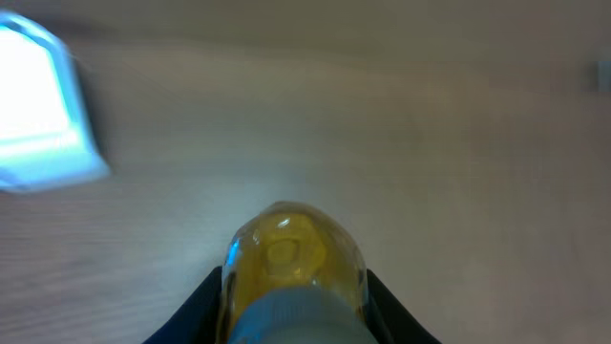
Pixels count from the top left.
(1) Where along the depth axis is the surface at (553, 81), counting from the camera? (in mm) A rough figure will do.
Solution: approximately 514 mm
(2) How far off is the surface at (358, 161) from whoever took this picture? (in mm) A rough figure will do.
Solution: approximately 389 mm
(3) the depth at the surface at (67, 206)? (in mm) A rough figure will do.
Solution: approximately 303 mm
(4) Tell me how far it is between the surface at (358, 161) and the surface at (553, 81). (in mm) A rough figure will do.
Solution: approximately 397 mm
